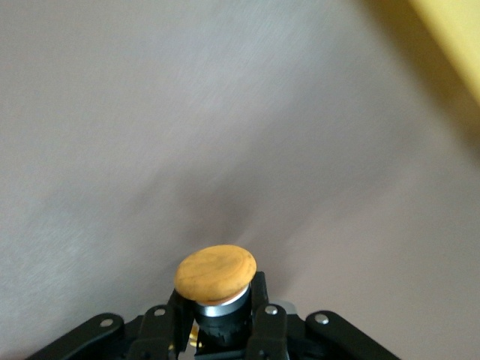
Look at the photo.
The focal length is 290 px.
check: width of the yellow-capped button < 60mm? Yes.
